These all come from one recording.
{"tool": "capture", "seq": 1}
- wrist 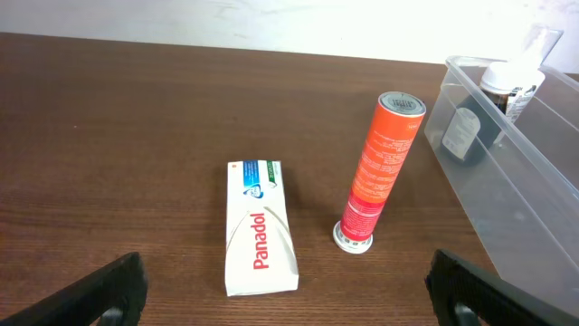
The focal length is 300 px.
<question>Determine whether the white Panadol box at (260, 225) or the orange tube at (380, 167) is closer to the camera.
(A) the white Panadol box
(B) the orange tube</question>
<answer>B</answer>
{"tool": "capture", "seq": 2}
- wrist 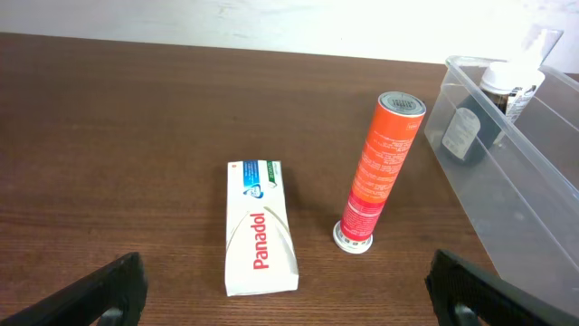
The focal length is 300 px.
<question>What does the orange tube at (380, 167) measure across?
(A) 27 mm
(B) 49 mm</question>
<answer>A</answer>
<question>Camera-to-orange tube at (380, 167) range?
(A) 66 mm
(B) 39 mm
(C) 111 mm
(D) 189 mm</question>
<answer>D</answer>
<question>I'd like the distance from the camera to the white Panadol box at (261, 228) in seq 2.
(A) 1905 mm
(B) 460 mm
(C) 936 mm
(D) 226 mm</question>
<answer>D</answer>
